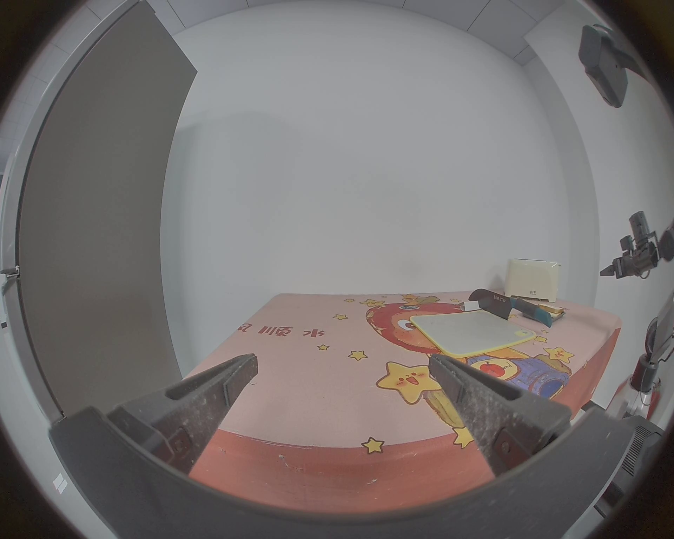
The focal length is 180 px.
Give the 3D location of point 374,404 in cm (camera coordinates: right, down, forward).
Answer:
(4.3, 15.4, 17.5)

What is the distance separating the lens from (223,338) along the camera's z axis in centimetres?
67.9

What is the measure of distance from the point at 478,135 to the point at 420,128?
36.3 cm

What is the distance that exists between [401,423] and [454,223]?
799 mm

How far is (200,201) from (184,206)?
8.9 cm

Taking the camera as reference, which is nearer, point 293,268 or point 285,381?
point 285,381

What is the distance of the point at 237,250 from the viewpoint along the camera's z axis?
66.4cm

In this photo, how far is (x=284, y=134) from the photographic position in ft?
2.081

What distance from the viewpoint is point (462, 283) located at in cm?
72.7

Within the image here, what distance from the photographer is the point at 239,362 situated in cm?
8.3

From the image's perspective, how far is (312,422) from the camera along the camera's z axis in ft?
0.497

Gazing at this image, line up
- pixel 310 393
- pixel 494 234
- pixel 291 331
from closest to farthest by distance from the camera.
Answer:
pixel 310 393 → pixel 291 331 → pixel 494 234

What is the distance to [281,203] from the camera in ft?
2.165

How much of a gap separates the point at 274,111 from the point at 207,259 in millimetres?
699

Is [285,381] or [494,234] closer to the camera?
[285,381]

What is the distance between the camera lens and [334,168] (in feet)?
2.163

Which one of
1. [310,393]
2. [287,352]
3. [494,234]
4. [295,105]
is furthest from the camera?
[494,234]

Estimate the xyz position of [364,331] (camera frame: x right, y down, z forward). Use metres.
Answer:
(0.059, 0.134, 0.374)

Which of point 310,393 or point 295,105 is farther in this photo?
point 295,105

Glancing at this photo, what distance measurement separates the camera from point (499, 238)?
72.4cm

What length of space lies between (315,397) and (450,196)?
866mm

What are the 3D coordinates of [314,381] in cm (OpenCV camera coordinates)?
(-2.9, 14.9, 21.7)

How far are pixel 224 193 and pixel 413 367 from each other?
83.1cm
